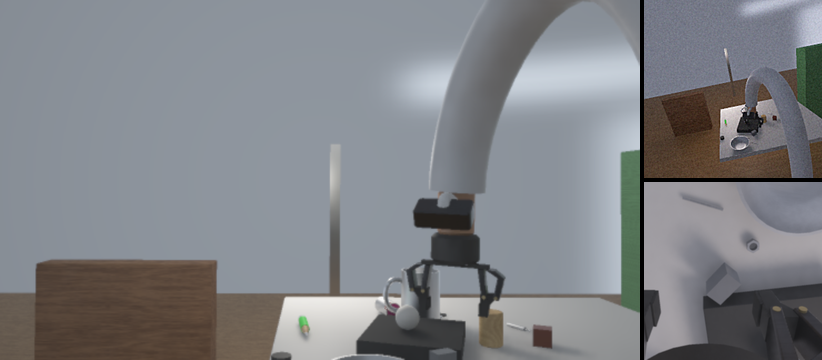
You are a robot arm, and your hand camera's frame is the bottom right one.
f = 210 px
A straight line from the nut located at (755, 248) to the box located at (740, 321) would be three inches long.
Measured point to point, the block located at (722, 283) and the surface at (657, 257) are three inches apart.
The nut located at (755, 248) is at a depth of nine inches.
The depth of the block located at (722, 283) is eight inches.
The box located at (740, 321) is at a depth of ten inches.
